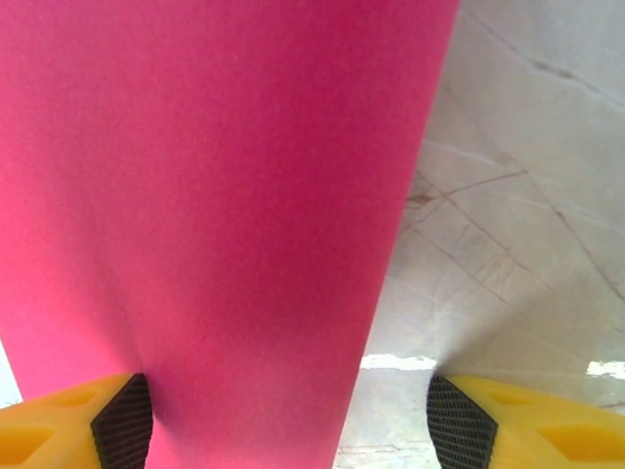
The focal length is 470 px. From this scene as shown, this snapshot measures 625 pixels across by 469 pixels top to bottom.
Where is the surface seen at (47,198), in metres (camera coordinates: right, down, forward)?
(-0.049, -0.007, 0.082)

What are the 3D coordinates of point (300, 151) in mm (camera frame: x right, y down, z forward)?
(-2, -12, 67)

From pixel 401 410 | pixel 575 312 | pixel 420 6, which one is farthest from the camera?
pixel 401 410

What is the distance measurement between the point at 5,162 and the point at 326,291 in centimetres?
6.2

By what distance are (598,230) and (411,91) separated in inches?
1.32

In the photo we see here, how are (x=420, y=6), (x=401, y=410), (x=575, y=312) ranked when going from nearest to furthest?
(x=420, y=6), (x=575, y=312), (x=401, y=410)

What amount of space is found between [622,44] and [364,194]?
36mm

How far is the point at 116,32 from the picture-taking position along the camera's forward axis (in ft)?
0.204

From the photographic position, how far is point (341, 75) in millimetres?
60

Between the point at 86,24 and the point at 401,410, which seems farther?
the point at 401,410

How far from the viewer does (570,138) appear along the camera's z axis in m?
0.062

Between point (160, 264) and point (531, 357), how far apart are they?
6.7 centimetres

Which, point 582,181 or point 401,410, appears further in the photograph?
point 401,410

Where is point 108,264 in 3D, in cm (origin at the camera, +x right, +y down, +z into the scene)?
(-3.9, 0.6, 8.7)

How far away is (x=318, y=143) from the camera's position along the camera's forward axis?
0.216 ft

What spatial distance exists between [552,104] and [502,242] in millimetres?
21

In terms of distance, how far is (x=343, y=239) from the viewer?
0.245 ft

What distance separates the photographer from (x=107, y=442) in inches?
2.85

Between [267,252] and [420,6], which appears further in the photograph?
[267,252]

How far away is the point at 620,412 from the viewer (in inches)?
3.40

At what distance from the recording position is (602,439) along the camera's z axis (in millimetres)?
70

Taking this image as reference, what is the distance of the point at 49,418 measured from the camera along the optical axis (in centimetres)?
7.0
